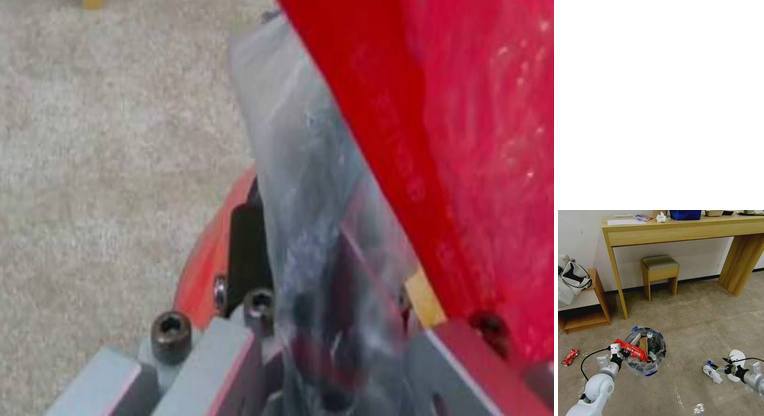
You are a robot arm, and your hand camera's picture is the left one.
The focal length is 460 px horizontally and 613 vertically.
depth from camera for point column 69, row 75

0.549 metres.

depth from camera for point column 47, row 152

0.487 metres.

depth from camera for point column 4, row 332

0.389 metres.

